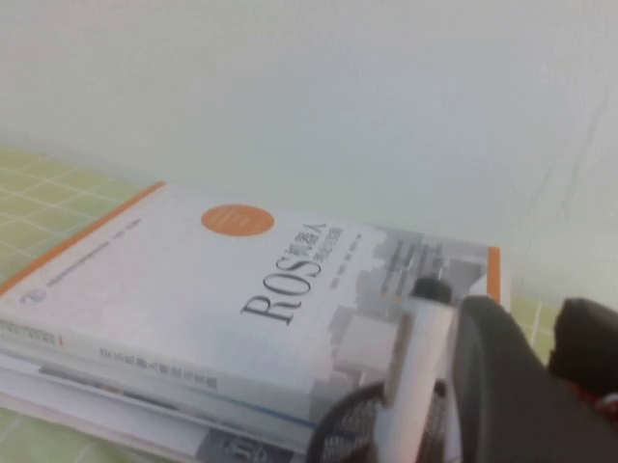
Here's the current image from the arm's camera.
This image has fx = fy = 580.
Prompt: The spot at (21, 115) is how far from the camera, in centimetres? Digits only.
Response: 65.4

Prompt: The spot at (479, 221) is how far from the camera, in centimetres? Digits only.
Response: 47.0

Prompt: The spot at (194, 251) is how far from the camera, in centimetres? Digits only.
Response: 36.4

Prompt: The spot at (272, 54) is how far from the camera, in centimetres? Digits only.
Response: 48.9

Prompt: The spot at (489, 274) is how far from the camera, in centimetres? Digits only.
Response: 36.5

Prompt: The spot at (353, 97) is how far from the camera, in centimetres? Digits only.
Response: 47.3

